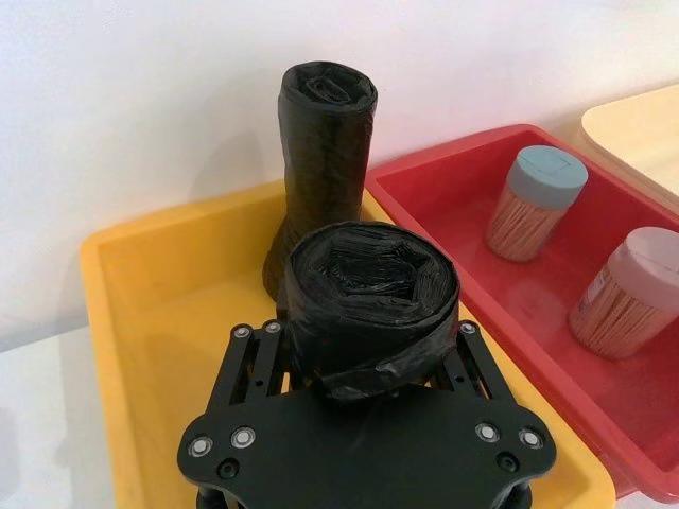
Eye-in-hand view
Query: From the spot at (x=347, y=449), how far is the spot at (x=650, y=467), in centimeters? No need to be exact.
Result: About 15 cm
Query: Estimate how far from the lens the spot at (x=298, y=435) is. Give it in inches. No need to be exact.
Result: About 4 in
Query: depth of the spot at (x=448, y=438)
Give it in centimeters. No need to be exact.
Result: About 10 cm
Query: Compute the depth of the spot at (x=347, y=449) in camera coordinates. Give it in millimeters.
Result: About 99 mm
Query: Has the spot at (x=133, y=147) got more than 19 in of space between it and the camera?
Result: No
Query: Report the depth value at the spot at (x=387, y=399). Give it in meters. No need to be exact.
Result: About 0.11 m
